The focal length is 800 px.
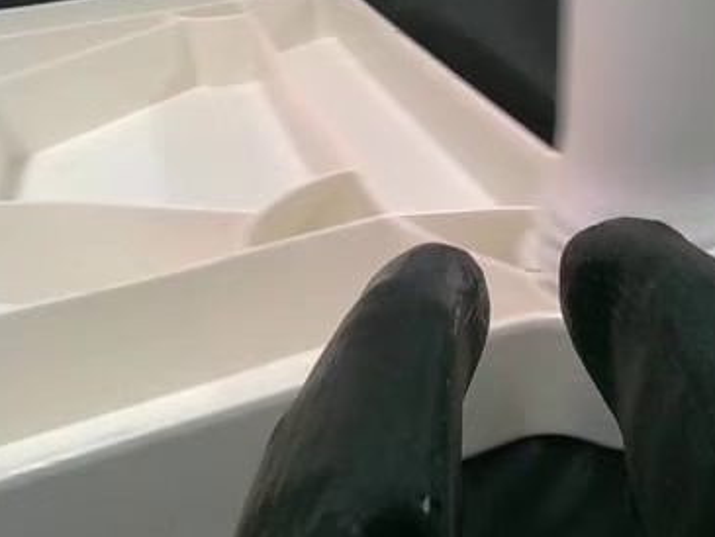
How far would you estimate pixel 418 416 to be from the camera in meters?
0.064

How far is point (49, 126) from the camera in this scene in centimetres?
33.0

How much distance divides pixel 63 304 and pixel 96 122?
190 mm

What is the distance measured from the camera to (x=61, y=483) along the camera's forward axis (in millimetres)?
151

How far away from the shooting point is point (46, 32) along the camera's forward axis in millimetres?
335

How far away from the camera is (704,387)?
0.062m

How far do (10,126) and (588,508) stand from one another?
26.4cm

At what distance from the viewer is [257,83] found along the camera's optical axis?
367 millimetres

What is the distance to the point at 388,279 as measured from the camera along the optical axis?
83mm

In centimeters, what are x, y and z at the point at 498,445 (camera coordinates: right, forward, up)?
(3.0, 16.7, -3.7)

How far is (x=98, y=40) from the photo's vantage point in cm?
34.3

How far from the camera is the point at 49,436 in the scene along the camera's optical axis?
15.5cm

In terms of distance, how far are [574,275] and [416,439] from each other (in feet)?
0.126

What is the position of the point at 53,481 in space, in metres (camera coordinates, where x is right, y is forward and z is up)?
(-0.052, 0.150, -0.036)

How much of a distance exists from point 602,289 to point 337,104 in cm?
24.9

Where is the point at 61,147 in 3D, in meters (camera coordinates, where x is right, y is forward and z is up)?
(-0.117, 0.330, 0.049)

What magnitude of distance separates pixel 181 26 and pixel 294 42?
53 millimetres

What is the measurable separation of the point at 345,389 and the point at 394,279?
1.8cm
